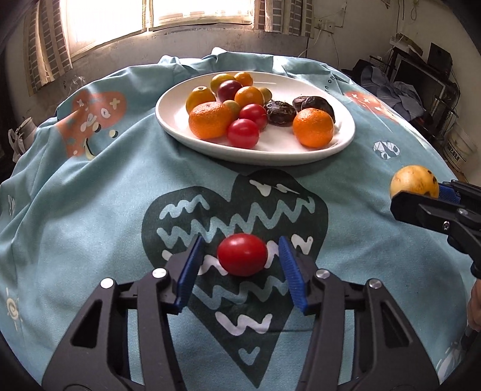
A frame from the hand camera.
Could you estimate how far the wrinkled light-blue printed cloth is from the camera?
0.131 m
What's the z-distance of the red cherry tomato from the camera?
0.102 m
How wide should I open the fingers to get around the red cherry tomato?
0.031 m
